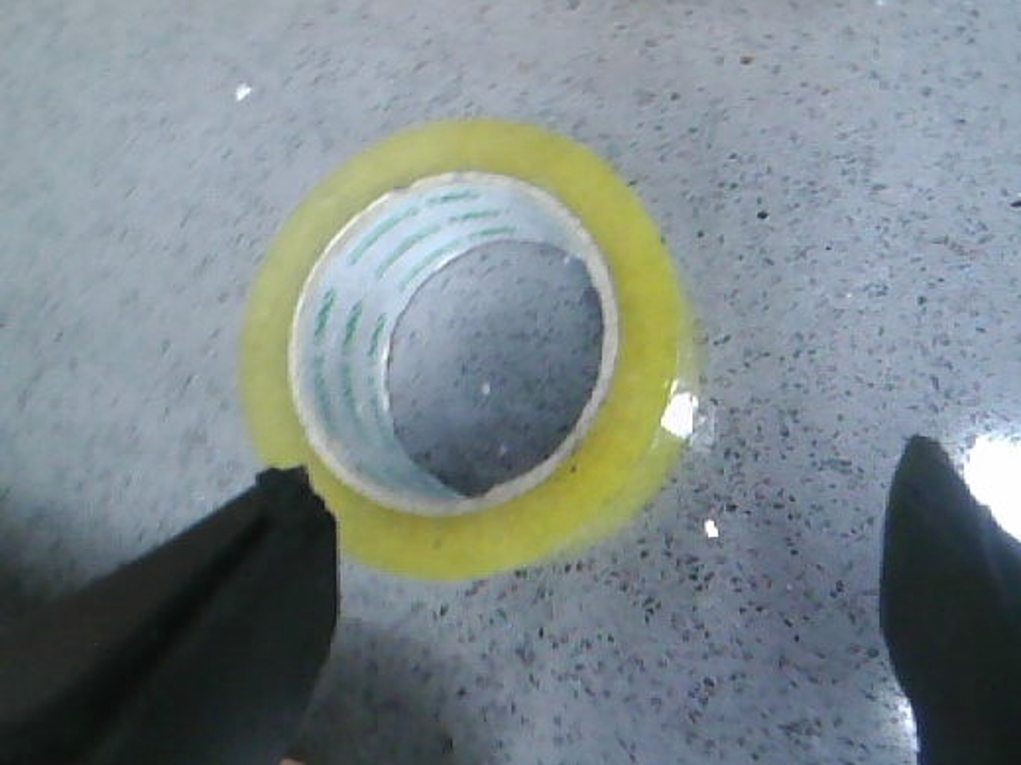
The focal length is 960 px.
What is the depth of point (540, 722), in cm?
25.5
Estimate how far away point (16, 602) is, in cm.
29.1
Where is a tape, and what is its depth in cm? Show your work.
Position in the image: (443, 189)
Endpoints: (245, 403), (684, 293)
Apparent span = sqrt((684 - 245)^2 + (403 - 293)^2) = 453 px
Real span ≈ 11.1 cm
Depth = focal length * real span / apparent span = 960 * 11.1 / 453 = 23.5 cm
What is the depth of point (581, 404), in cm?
27.1
